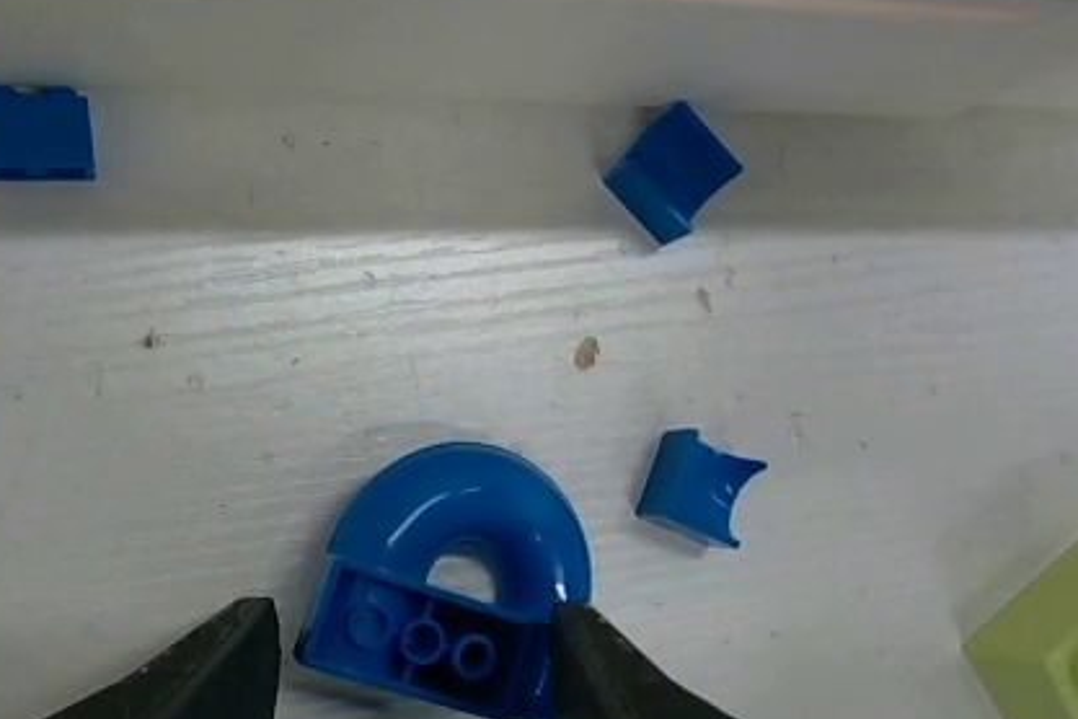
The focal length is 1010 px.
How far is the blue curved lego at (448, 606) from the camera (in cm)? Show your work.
True span ≈ 3.9 cm
Endpoints: (421, 696), (496, 449)
Apparent span = √((496 − 421)² + (696 − 449)²) = 258 px
Depth = focal length × true span ÷ apparent span = 1010 × 3.9 ÷ 258 = 15.3 cm
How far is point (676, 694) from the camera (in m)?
0.105
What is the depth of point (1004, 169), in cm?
19.6
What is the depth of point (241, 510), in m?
0.155
